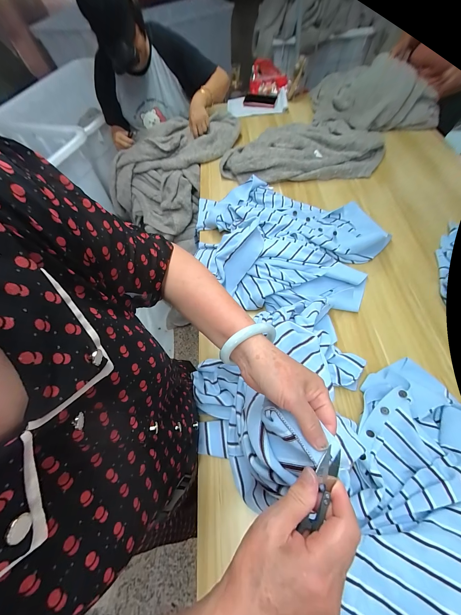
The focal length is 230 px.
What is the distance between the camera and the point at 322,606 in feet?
0.48

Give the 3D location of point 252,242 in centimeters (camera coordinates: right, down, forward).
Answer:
(5.7, -17.0, 59.0)

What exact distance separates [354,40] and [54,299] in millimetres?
1883

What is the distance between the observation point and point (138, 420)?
21.2 cm

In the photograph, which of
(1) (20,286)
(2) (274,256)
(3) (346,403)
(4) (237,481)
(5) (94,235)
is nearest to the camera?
(1) (20,286)

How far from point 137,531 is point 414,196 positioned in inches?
40.41

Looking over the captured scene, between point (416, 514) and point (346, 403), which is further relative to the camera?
point (346, 403)

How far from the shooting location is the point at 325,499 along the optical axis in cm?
19.5

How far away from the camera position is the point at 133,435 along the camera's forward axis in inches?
8.05

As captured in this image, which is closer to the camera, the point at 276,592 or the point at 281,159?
the point at 276,592

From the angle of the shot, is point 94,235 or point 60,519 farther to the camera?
point 94,235

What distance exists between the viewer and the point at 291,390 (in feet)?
0.67

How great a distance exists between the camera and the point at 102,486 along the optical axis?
172 millimetres

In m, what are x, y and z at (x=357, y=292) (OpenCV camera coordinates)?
(0.333, -0.038, 0.590)

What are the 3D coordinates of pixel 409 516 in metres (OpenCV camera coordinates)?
(0.291, 0.340, 0.367)

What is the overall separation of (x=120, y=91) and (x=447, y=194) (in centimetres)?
140.2

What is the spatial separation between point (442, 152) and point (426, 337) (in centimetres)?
61.9

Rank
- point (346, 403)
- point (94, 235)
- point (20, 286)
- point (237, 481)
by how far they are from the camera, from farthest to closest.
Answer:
1. point (346, 403)
2. point (237, 481)
3. point (94, 235)
4. point (20, 286)

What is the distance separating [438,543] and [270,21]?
6.815 ft

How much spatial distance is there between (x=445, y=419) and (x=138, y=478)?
0.56 metres

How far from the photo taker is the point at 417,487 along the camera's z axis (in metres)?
0.38

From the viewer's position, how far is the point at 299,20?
1022 millimetres

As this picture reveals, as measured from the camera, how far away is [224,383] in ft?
1.63
